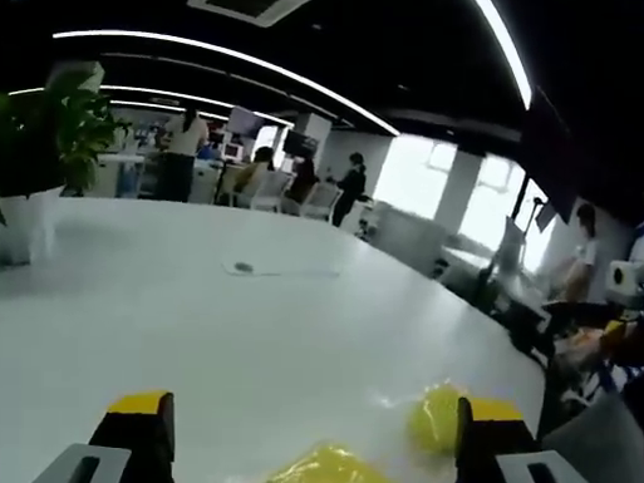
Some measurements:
Operator: Depth reading at the spot at [397, 296]?
1. 980 mm
2. 1514 mm
3. 635 mm
4. 411 mm
Robot: 3
Operator: Depth reading at the spot at [177, 370]?
1. 220 mm
2. 319 mm
Robot: 1
Operator: Depth reading at the spot at [512, 198]?
1. 2160 mm
2. 3695 mm
Robot: 2
